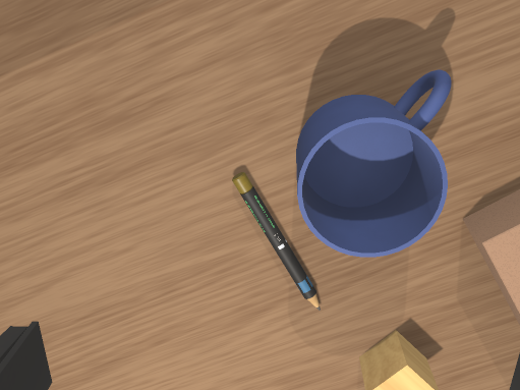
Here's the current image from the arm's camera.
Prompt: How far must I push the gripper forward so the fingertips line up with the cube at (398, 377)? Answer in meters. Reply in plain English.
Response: 0.215 meters along the approach axis.

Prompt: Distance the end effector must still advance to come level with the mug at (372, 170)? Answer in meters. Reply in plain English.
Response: Approximately 0.263 meters.

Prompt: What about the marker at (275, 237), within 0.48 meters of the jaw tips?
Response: Yes.

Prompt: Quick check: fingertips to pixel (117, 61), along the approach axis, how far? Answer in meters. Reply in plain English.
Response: Pixel (117, 61) is 0.272 meters ahead.

